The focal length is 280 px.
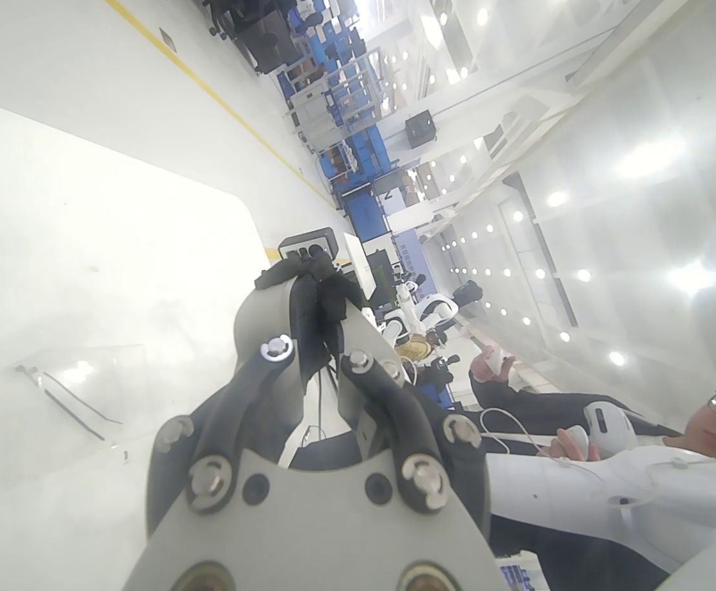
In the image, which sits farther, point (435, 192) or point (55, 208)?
point (435, 192)

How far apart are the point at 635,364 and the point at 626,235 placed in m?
2.009

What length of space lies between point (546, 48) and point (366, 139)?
3055 millimetres

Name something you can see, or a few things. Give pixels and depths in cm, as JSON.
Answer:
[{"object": "holder", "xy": [78, 391], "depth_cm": 24.9}]

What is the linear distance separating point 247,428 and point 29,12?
1880 mm

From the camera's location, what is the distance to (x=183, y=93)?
179.5 centimetres

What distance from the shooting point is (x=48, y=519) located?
20.5 centimetres

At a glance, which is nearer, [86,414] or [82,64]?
[86,414]

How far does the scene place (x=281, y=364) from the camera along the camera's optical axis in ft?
0.283

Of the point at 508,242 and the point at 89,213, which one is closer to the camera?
the point at 89,213

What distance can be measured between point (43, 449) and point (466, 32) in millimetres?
7448

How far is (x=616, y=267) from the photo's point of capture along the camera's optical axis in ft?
16.467

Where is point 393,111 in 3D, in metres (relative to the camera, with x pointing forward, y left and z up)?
(5.837, -0.677, 3.780)

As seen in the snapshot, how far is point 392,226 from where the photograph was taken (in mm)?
6520

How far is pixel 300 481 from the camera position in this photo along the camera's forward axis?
0.062 m

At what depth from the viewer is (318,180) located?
5.367 m

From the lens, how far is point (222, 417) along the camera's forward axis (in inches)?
2.72

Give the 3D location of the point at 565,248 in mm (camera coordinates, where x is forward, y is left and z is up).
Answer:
(5717, -3719, 884)
